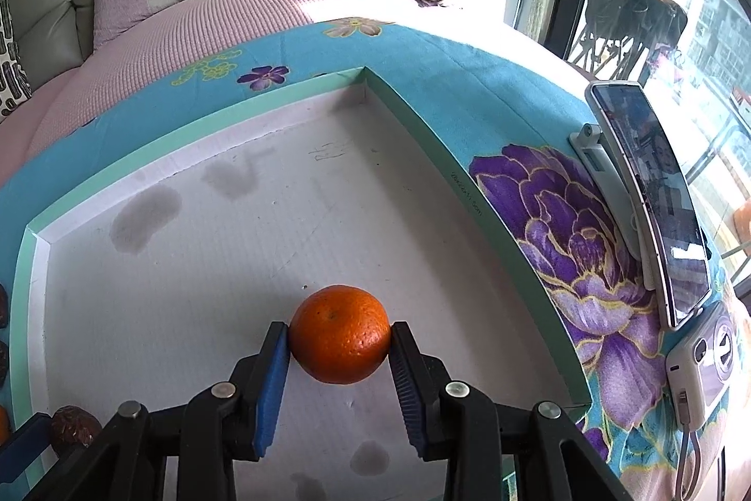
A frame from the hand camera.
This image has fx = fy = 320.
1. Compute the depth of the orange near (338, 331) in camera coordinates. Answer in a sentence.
In this image, the depth of the orange near (338, 331) is roughly 106 millimetres.
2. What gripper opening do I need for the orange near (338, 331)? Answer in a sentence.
The span of the orange near (338, 331) from edge to edge is 37 millimetres.
